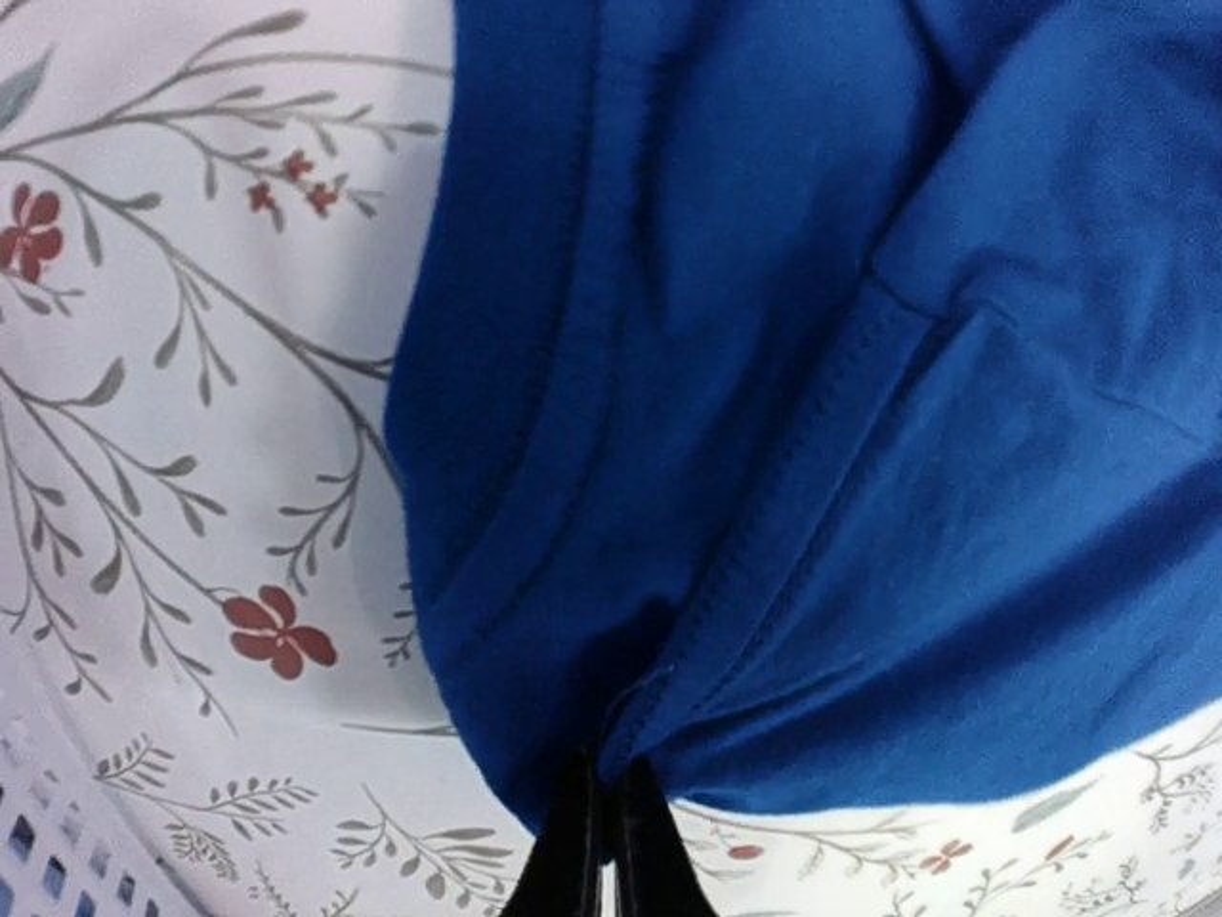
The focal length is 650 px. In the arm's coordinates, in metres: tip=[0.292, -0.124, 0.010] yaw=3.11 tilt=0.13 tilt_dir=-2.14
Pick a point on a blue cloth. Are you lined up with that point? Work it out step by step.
Blue cloth: at (804, 409)
Going straight down, the gripper lands at: (604, 749)
Offset right in the image ~ 0.028 m
Offset up in the image ~ 0.057 m
Image right, in the arm's axes = (cos(yaw), sin(yaw)) = (cos(3.11), sin(3.11)) = (-1.000, 0.032)
Image up, in the arm's axes = (-sin(yaw), cos(yaw)) = (-0.032, -1.000)
Move = offset right * image right + offset up * image up = 0.028 * (-1.000, 0.032) + 0.057 * (-0.032, -1.000) = (-0.030, -0.056) m
Goal = tip + move = (0.292, -0.124) + (-0.030, -0.056) = (0.262, -0.180) m
Length of the move = sqrt((-0.030)**2 + (-0.056)**2) = 0.064 m
Lined up (within 0.02 m)? 0.064 >= 0.02, so no
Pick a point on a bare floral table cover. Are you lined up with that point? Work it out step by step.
Bare floral table cover: at (222, 163)
Going straight down, the gripper lands at: (604, 749)
Offset right in the image ~ -0.050 m
Offset up in the image ~ 0.092 m
Image right, in the arm's axes = (cos(yaw), sin(yaw)) = (cos(3.11), sin(3.11)) = (-1.000, 0.032)
Image up, in the arm's axes = (-sin(yaw), cos(yaw)) = (-0.032, -1.000)
Move = offset right * image right + offset up * image up = -0.050 * (-1.000, 0.032) + 0.092 * (-0.032, -1.000) = (0.047, -0.094) m
Goal = tip + move = (0.292, -0.124) + (0.047, -0.094) = (0.339, -0.218) m
Length of the move = sqrt(0.047**2 + (-0.094)**2) = 0.105 m
Lined up (within 0.02 m)? 0.105 >= 0.02, so no
